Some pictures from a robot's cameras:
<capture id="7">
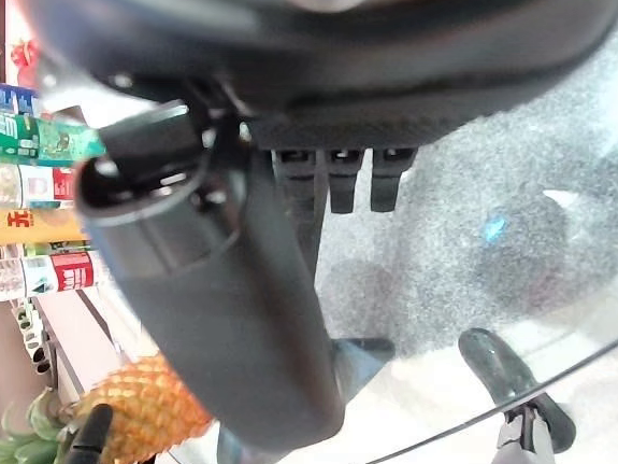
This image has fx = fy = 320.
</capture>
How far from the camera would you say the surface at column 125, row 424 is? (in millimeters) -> About 237 millimetres
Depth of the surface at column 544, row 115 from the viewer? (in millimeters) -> About 391 millimetres
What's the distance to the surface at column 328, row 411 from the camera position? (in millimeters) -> About 91 millimetres
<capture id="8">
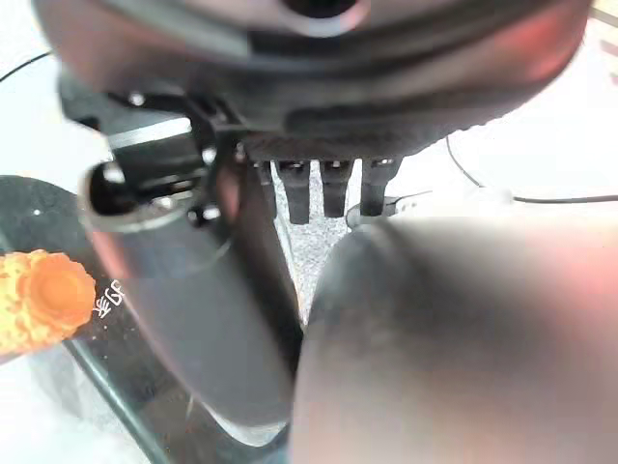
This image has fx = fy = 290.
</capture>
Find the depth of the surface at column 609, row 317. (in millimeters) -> About 64 millimetres
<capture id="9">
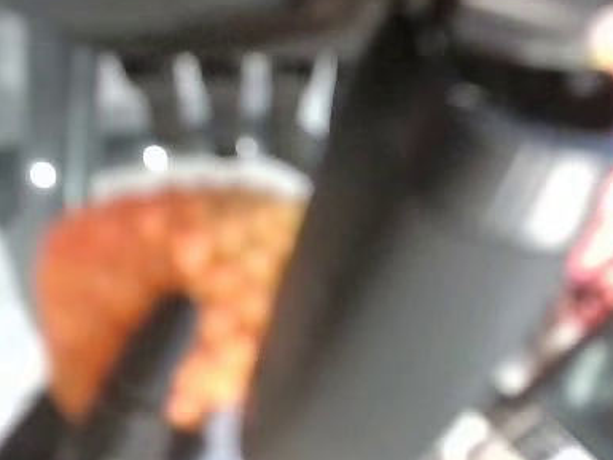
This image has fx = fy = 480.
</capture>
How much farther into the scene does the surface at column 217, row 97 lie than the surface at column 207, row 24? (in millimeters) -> About 60 millimetres
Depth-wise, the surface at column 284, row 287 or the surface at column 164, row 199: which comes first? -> The surface at column 284, row 287
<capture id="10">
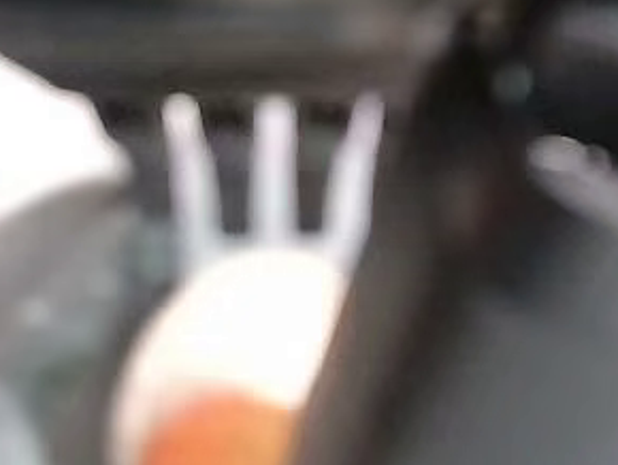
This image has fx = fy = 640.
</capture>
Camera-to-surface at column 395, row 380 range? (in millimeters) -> About 61 millimetres
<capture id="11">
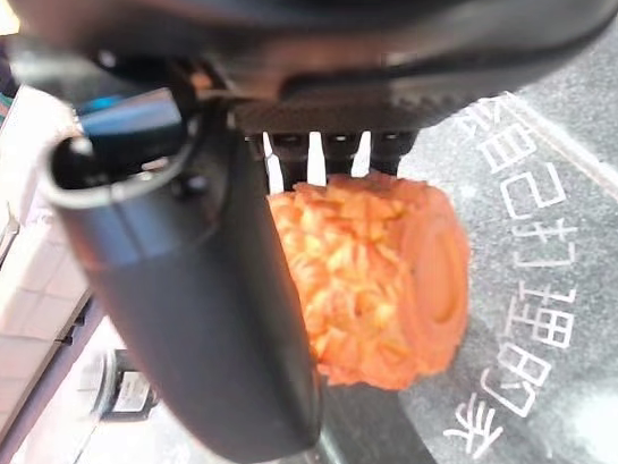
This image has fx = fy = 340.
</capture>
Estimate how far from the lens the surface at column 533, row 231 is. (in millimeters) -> About 135 millimetres
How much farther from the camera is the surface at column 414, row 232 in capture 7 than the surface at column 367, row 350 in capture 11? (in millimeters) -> 401 millimetres
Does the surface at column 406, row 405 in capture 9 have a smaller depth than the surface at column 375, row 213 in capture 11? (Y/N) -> Y
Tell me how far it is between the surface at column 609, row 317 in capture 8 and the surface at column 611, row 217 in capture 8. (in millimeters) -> About 62 millimetres
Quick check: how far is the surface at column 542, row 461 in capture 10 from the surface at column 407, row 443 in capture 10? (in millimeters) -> About 13 millimetres
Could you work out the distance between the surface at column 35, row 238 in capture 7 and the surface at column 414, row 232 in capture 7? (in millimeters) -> About 528 millimetres
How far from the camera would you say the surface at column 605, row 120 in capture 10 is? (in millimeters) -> About 48 millimetres
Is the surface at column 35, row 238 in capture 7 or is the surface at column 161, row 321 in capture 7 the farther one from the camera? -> The surface at column 35, row 238 in capture 7
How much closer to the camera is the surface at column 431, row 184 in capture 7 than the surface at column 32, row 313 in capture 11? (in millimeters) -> 788 millimetres
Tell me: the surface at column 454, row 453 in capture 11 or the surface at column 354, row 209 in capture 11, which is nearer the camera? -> The surface at column 354, row 209 in capture 11
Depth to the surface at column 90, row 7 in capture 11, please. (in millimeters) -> About 38 millimetres
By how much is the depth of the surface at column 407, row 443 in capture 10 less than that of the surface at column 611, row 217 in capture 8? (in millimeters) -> 39 millimetres
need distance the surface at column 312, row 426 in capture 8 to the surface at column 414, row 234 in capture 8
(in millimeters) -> About 63 millimetres
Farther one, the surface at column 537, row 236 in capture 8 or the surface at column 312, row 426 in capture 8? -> The surface at column 537, row 236 in capture 8
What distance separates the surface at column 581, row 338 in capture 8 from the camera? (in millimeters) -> About 60 millimetres
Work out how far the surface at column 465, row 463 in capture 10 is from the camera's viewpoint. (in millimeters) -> About 61 millimetres
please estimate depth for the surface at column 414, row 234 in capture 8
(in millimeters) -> About 95 millimetres
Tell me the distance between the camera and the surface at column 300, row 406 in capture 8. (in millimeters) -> About 65 millimetres
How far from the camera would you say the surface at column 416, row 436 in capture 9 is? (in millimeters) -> About 74 millimetres
